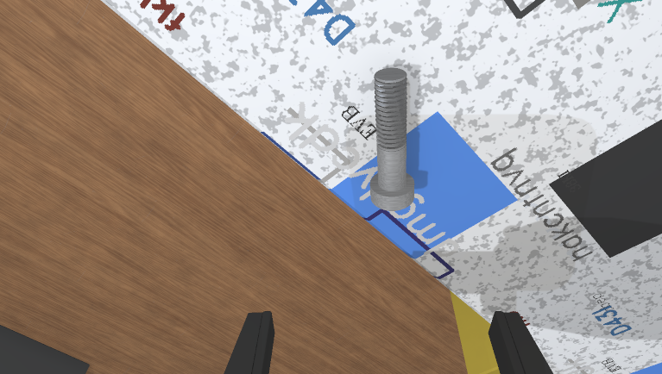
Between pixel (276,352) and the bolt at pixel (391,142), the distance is 55.5 in.
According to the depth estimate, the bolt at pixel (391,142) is 4.4 in from the camera.
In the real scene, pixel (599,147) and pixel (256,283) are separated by 45.2 in, point to point.
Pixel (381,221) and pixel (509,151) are 1.7 in apart.
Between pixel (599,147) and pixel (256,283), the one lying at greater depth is pixel (256,283).
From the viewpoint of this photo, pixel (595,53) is 4.1 in away.
